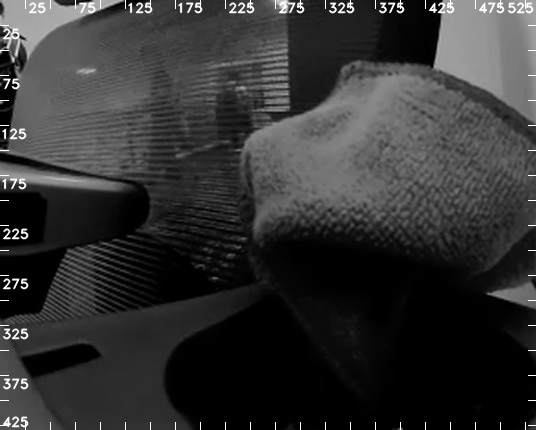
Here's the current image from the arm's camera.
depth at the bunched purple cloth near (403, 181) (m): 0.044
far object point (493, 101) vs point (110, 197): point (110, 197)
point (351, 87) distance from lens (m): 0.056
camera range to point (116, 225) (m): 0.144
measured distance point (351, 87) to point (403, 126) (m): 0.018
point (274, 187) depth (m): 0.056
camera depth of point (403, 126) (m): 0.046
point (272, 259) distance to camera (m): 0.062
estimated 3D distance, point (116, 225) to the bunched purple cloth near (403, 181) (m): 0.143
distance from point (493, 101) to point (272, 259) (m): 0.059
